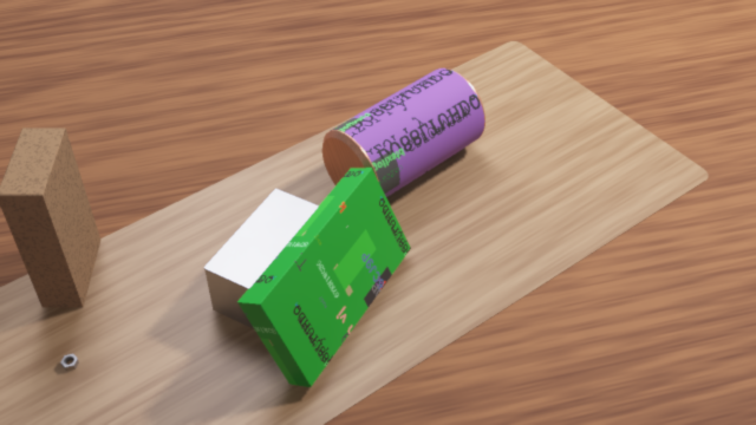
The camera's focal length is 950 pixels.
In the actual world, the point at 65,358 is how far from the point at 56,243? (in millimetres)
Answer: roughly 78 millimetres
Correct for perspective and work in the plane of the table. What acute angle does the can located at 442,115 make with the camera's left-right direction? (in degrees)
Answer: roughly 42°
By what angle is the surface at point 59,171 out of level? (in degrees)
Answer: roughly 90°
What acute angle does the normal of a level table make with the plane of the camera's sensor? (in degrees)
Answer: roughly 46°
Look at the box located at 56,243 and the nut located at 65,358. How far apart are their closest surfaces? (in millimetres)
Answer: roughly 43 millimetres
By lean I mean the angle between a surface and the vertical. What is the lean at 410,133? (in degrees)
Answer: roughly 49°
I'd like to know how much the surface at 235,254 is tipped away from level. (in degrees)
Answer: roughly 0°
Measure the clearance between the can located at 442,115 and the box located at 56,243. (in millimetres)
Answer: roughly 177 millimetres
